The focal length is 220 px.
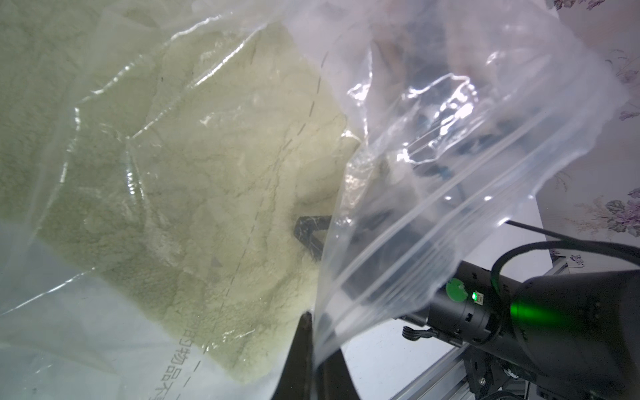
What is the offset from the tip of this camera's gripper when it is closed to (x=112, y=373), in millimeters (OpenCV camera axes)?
(-137, 60, 54)

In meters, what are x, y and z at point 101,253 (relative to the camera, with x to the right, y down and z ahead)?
(-0.139, 0.034, 0.143)

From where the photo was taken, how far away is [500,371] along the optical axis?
1.114 ft

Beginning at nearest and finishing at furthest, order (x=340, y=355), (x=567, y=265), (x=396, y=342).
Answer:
(x=340, y=355)
(x=396, y=342)
(x=567, y=265)

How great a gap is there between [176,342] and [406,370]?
0.861ft

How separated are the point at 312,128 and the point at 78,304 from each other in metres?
0.19

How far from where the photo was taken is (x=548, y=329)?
0.484 ft

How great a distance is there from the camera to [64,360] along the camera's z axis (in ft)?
0.46

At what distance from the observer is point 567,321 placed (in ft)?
0.46

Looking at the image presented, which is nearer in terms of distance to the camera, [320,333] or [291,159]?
[320,333]

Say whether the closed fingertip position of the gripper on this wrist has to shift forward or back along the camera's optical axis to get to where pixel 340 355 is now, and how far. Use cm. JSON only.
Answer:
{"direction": "back", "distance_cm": 2.5}

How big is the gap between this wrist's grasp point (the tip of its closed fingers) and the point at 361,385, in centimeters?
21.4

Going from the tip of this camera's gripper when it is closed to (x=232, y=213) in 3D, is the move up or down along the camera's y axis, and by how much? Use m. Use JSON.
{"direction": "up", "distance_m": 0.040}

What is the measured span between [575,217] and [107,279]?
805 millimetres

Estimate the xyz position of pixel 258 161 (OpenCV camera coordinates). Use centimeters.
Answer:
(-4.3, -2.5, 16.5)

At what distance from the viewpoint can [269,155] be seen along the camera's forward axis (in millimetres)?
168

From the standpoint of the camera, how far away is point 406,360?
279mm

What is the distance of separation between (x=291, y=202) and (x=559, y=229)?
2.262 ft

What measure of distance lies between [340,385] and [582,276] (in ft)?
0.65

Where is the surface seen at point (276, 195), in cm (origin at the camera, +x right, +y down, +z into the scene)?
(-3.1, -0.2, 17.1)

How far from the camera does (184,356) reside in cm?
16.1

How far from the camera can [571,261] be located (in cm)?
52.5

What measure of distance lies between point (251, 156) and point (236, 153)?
10mm

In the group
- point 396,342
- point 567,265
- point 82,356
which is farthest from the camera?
point 567,265

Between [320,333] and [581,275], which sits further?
[581,275]

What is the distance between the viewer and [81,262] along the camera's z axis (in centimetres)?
14.2

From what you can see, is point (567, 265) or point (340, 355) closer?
point (340, 355)
